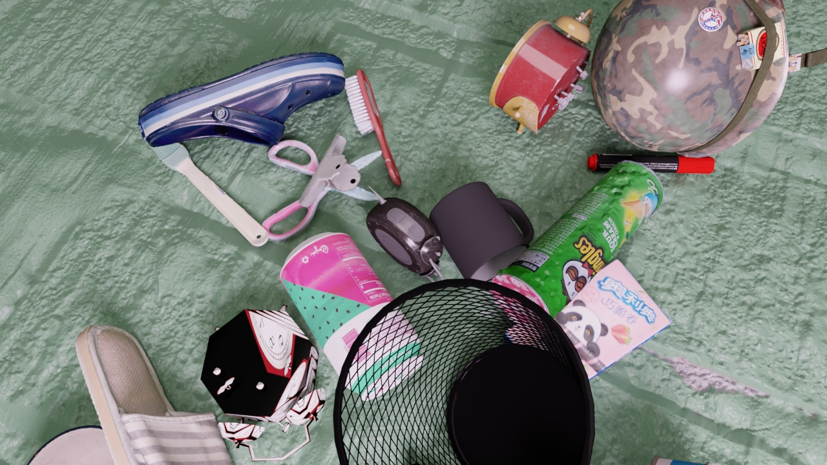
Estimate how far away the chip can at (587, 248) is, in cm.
63.1
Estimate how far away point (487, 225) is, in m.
0.62
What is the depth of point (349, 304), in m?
0.57
